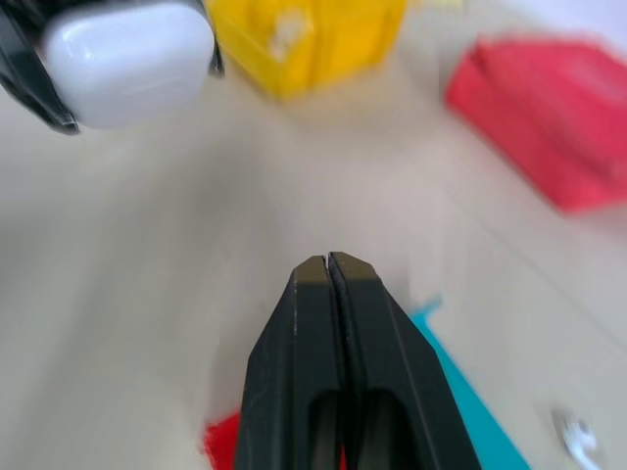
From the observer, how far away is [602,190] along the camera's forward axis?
331mm

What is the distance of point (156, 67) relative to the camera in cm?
11.8

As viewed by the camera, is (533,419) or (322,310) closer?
(322,310)

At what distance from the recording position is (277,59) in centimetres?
34.1

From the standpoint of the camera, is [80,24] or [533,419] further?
[533,419]

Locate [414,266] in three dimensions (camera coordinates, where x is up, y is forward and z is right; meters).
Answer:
(-0.024, 0.281, 0.078)

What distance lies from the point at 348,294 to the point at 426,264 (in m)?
0.23

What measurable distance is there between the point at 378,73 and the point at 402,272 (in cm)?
25.1

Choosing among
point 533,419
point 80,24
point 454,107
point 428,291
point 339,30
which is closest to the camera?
point 80,24

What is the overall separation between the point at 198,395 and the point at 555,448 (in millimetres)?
204

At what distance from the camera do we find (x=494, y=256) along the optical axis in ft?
0.99

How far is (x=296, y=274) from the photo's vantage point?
80 millimetres

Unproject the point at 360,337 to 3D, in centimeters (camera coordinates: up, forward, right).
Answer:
(-1.7, 6.2, 0.8)

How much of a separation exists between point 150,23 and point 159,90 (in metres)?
0.02

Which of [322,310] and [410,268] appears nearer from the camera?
[322,310]

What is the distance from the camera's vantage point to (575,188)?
33.8 cm

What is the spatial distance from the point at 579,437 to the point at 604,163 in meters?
0.23

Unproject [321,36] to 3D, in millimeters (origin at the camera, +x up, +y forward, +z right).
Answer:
(172, 338, 12)

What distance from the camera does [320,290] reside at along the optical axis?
0.236ft

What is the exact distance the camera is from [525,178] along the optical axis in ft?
1.19

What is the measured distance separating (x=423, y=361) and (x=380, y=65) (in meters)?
0.43

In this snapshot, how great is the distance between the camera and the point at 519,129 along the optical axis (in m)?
0.37

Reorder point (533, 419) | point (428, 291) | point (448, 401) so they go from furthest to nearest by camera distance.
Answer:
point (428, 291) → point (533, 419) → point (448, 401)
